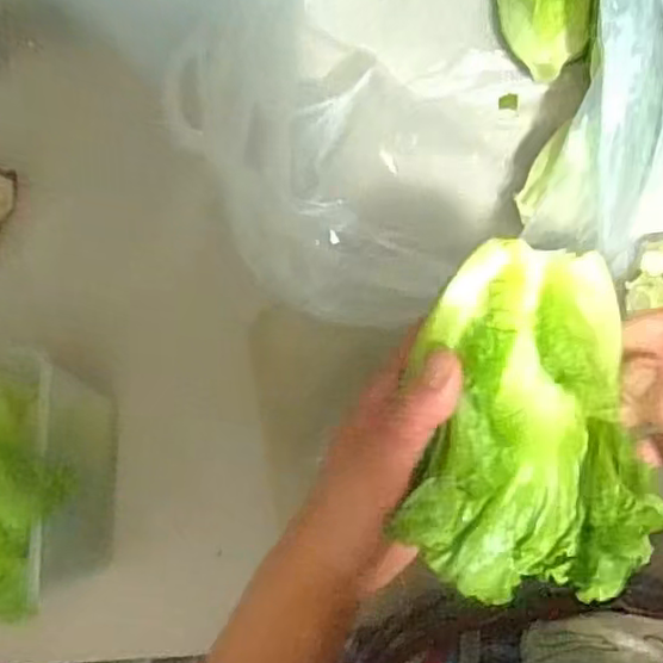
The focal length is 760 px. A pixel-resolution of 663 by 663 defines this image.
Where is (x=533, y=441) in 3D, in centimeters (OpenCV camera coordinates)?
(9.7, 5.2, 34.6)

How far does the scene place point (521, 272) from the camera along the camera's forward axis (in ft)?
1.136

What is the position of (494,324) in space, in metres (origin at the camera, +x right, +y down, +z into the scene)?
(0.076, -0.002, 0.344)

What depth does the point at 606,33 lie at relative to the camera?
22.62 inches

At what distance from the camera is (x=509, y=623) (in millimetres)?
372

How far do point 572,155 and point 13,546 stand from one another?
51.1 centimetres

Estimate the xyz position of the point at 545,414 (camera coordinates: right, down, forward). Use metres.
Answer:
(0.102, 0.039, 0.345)

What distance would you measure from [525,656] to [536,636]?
1.9cm

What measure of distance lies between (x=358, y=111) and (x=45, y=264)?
1.125 feet

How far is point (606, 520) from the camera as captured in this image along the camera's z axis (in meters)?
0.330

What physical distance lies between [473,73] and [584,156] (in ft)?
0.549

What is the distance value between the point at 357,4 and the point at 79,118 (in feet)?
0.953

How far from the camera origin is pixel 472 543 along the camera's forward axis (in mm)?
354

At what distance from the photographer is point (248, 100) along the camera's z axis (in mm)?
642

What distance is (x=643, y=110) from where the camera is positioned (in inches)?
23.15

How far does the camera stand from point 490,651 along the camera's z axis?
34.7 centimetres

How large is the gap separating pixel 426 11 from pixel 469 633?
582 mm

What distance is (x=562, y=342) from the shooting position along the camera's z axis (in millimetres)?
334

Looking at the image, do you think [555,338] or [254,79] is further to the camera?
[254,79]
